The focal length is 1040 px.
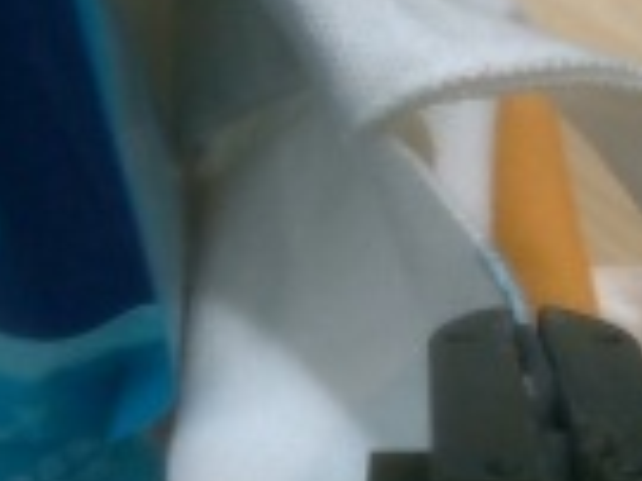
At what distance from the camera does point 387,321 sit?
0.126 metres

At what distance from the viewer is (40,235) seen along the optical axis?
0.357 ft

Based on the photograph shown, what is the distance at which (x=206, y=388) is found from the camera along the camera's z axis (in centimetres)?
14.3

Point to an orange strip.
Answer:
(539, 207)

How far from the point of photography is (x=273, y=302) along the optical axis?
145mm

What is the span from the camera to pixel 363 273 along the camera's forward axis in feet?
0.425

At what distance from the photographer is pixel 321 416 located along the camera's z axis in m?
0.128

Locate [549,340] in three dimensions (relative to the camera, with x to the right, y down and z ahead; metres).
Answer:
(0.022, 0.010, 0.097)

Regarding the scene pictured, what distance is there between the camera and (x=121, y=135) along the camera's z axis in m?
0.099

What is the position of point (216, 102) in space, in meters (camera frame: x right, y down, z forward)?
(-0.015, -0.021, 0.162)

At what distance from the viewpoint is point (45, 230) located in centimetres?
10.9
